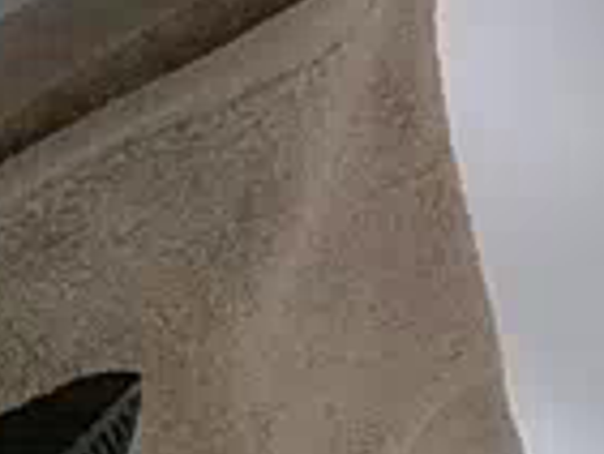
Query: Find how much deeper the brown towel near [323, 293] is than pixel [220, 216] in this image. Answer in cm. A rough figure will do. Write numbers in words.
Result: five centimetres
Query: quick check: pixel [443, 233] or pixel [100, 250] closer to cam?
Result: pixel [100, 250]
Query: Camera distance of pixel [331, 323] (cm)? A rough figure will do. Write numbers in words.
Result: twenty-eight centimetres
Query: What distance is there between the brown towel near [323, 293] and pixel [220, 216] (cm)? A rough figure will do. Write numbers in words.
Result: six centimetres
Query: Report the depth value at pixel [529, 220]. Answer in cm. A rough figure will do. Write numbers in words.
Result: thirty-five centimetres
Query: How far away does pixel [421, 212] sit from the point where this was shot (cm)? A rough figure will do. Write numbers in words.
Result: twenty-nine centimetres
